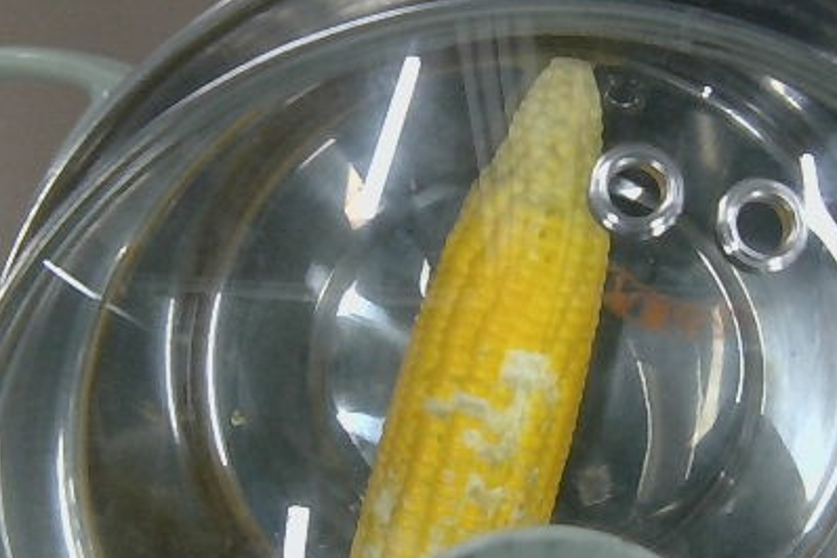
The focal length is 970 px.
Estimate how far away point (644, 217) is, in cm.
25.1
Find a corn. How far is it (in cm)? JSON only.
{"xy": [482, 411], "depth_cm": 23.5}
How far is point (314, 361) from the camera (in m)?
0.252
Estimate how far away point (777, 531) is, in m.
0.258
